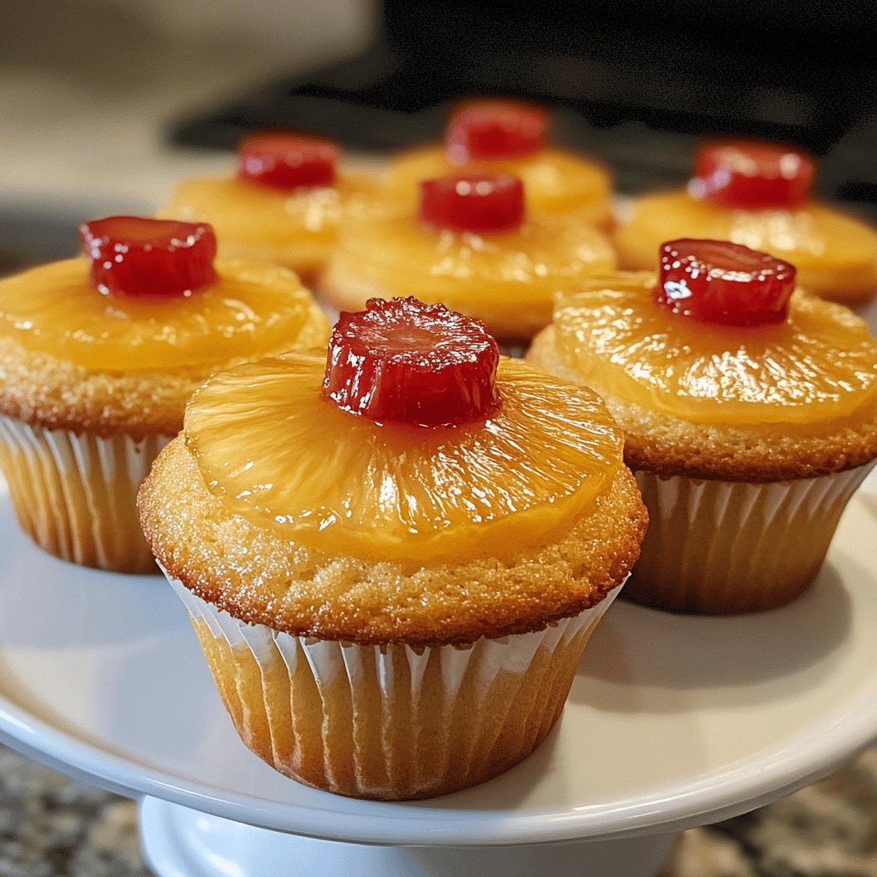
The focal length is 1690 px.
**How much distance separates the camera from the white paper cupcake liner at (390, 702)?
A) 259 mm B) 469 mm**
A) 259 mm

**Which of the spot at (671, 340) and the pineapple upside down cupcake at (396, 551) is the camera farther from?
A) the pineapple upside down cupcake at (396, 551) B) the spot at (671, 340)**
B) the spot at (671, 340)

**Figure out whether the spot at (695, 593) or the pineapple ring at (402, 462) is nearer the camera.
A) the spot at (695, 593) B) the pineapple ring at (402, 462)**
B) the pineapple ring at (402, 462)

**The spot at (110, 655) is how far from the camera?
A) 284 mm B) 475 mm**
A) 284 mm

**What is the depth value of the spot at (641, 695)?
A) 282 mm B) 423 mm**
A) 282 mm

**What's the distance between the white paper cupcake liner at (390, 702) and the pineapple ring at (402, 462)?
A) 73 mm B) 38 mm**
B) 38 mm

